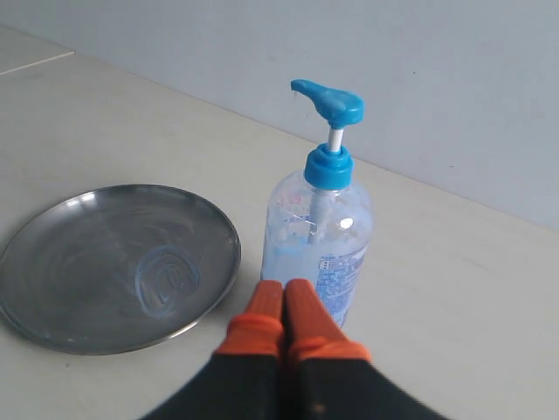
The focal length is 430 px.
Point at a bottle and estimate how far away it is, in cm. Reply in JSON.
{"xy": [319, 220], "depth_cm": 31.8}
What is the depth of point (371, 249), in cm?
54.7
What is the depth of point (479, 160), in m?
0.618
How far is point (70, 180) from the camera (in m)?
0.594
